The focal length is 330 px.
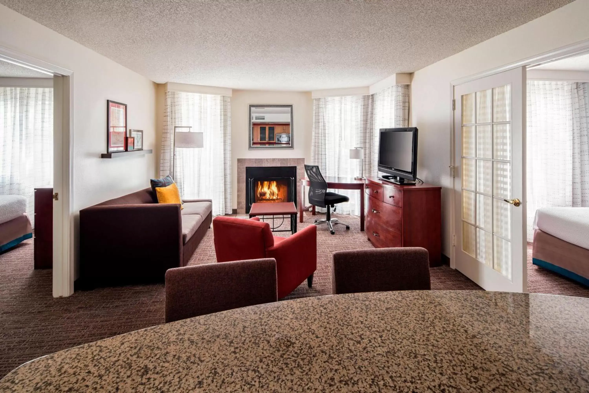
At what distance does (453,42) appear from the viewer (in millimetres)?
3180

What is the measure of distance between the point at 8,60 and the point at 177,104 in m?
3.33

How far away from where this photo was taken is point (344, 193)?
6539mm

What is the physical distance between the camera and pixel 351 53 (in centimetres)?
370

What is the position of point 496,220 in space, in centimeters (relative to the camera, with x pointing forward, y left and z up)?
(301, -185, -22)

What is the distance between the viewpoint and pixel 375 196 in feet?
14.4

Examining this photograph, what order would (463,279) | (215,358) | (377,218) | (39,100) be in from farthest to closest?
(39,100) > (377,218) > (463,279) > (215,358)

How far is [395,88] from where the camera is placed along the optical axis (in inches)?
193

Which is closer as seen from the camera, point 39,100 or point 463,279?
point 463,279

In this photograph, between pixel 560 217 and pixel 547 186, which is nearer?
pixel 560 217

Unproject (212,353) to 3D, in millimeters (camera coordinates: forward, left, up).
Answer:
(747, 186, -355)

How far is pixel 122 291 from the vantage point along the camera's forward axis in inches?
123

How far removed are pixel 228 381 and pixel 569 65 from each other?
5.26m

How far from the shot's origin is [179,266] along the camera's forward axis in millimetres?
3289

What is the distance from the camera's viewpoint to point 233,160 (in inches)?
253

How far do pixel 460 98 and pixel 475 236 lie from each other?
1429 mm

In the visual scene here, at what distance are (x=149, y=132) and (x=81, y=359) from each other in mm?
5137

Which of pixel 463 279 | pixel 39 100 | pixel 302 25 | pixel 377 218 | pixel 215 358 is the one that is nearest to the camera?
pixel 215 358

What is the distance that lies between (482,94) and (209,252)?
352cm

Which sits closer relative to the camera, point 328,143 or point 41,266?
point 41,266

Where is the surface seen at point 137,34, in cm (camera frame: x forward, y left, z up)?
(302, 144, 149)

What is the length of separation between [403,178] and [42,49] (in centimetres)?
377

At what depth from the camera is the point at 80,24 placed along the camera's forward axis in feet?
9.00
